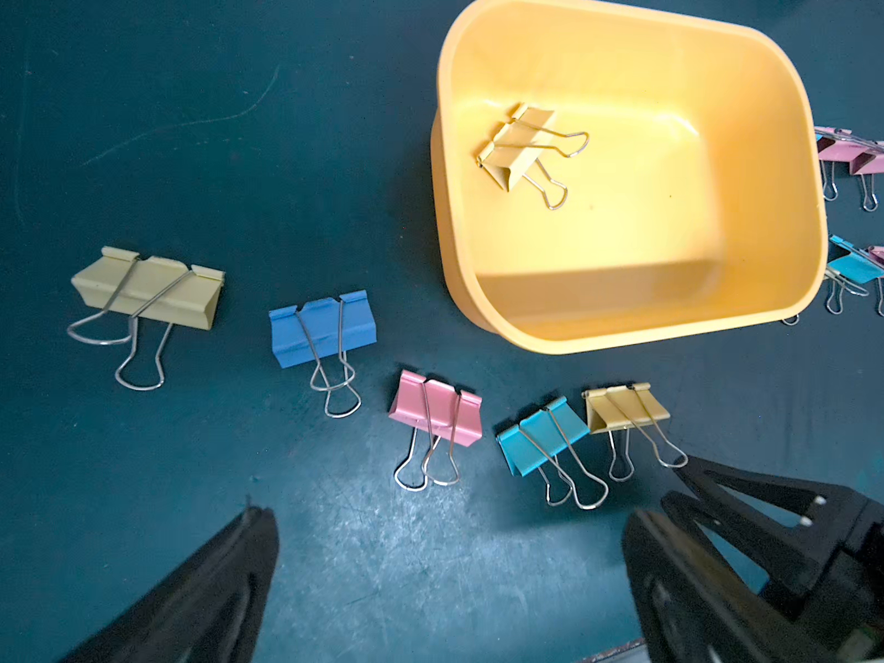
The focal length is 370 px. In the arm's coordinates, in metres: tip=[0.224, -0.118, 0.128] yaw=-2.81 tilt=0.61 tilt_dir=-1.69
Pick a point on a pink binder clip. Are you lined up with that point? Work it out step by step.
Pink binder clip: pixel (429, 406)
Where the gripper would land if lowered vertically: (388, 433)
Gap right in the image ≈ 0.021 m
Gap up in the image ≈ 0.014 m
Image right, in the arm's axes = (cos(yaw), sin(yaw)) = (cos(-2.81), sin(-2.81)) = (-0.946, -0.326)
Image up, in the arm's axes = (-sin(yaw), cos(yaw)) = (0.326, -0.946)
Move = gap right × image right + gap up × image up = 0.021 × (-0.946, -0.326) + 0.014 × (0.326, -0.946) = (-0.015, -0.020) m
Goal = tip + move = (0.224, -0.118) + (-0.015, -0.020) = (0.209, -0.138) m
Distance to move = √((-0.015)² + (-0.020)²) = 0.025 m
Lined up (within 0.02 m)? 0.025 ≥ 0.02, so no
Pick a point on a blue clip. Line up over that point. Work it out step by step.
Blue clip: pixel (550, 431)
Where the gripper would land if lowered vertically: (388, 433)
Gap right in the image ≈ 0.100 m
Gap up in the image ≈ -0.005 m
Image right, in the arm's axes = (cos(yaw), sin(yaw)) = (cos(-2.81), sin(-2.81)) = (-0.946, -0.326)
Image up, in the arm's axes = (-sin(yaw), cos(yaw)) = (0.326, -0.946)
Move = gap right × image right + gap up × image up = 0.100 × (-0.946, -0.326) + (-0.005) × (0.326, -0.946) = (-0.096, -0.028) m
Goal = tip + move = (0.224, -0.118) + (-0.096, -0.028) = (0.128, -0.146) m
Distance to move = √((-0.096)² + (-0.028)²) = 0.100 m
Lined up before the move (within 0.02 m)? 0.100 ≥ 0.02, so no
